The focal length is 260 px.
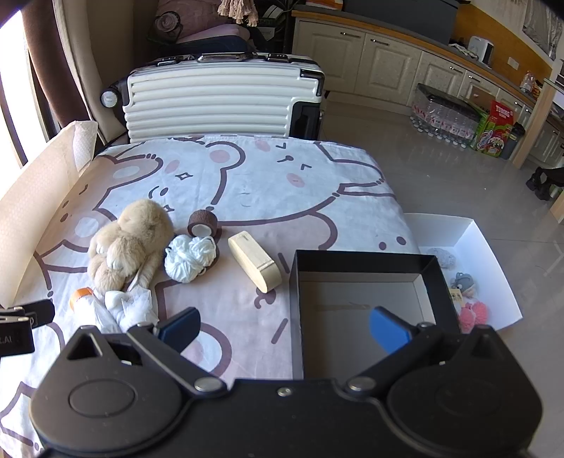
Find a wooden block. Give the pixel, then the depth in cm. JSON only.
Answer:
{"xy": [256, 261], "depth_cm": 32.3}

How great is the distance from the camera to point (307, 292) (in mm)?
346

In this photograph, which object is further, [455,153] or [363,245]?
[455,153]

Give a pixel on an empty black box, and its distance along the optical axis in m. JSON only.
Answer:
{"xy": [367, 296], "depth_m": 0.351}

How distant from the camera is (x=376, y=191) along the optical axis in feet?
1.69

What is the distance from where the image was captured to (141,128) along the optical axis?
0.54 meters

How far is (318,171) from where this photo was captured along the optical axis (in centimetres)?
53.4

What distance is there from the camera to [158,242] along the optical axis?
1.065 ft

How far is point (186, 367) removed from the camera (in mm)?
61

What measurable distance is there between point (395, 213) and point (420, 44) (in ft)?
4.19

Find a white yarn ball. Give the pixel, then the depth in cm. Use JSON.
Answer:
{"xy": [190, 257], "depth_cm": 32.4}

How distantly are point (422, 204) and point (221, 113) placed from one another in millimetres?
683

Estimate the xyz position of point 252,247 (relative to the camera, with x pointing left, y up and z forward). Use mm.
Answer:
(45, -3, 337)

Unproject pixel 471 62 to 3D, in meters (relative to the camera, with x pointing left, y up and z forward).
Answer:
(-1.131, 1.121, 1.008)

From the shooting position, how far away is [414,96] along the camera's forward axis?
1.24m

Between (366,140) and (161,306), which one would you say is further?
(366,140)

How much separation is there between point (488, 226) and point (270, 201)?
85.8 centimetres

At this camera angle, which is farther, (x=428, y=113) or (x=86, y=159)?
(x=428, y=113)

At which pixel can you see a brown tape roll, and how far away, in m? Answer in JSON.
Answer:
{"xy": [203, 224], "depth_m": 0.364}

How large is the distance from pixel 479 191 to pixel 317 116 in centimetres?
88.2

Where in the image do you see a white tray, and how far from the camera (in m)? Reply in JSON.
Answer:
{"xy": [483, 254], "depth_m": 0.550}

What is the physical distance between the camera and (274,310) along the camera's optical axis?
0.33 m

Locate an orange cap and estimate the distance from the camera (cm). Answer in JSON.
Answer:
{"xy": [83, 292], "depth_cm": 26.8}
